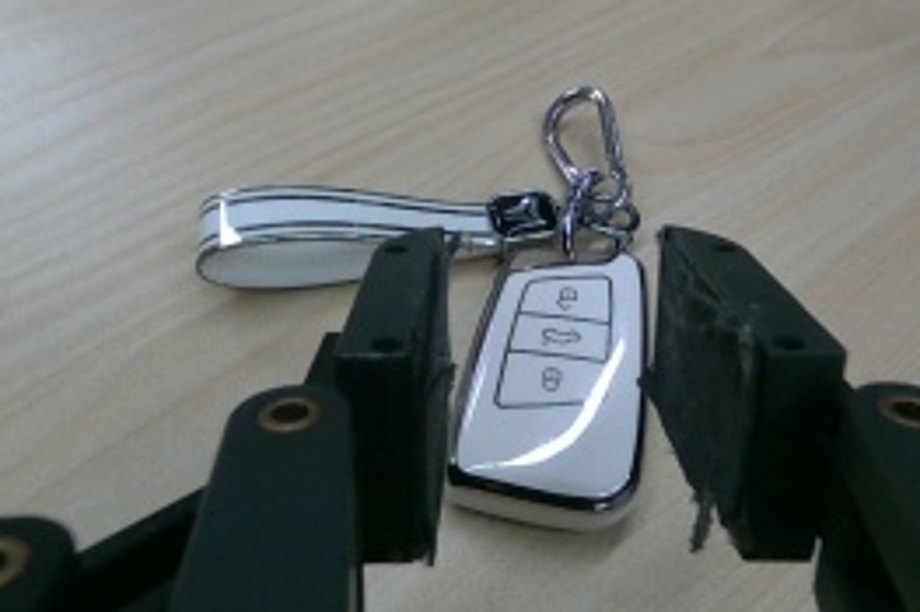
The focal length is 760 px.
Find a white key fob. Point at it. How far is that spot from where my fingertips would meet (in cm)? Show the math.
Where the fingertips would meet: at (558, 285), depth ≈ 11.4 cm
White key fob: at (547, 445), depth ≈ 15.2 cm
Ahead = object depth - fingertip depth = 15.2 - 11.4 = 3.8 cm
Right of the fingertips ≈ 0.1 cm
Down from the fingertips ≈ 3.5 cm
Straight-line distance = √(ahead² + right² + down²) = √(3.8² + 0.1² + 3.5²) = 5.2 cm
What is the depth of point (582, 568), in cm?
15.3
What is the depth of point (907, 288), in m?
0.205
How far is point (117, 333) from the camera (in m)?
0.179
